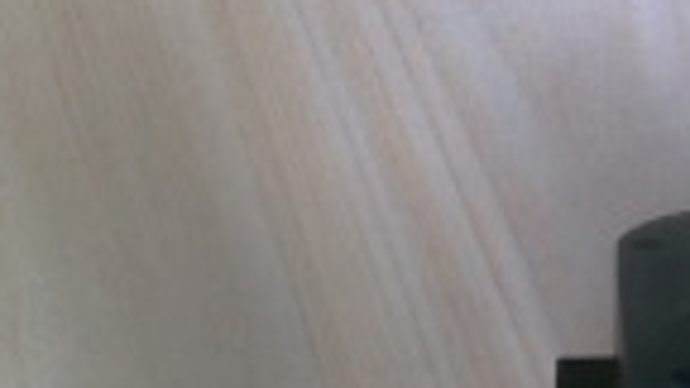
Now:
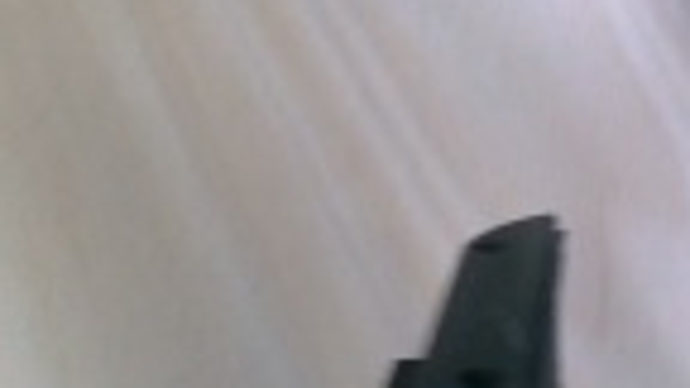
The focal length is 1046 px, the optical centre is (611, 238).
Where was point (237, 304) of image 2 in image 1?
out of view
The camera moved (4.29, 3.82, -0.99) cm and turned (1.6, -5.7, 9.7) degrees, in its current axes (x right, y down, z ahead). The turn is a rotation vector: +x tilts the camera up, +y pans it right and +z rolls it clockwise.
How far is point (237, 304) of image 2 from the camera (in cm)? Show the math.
Match in image 1: out of view, so can't triangulate
Estimated depth ≈ 17.6 cm
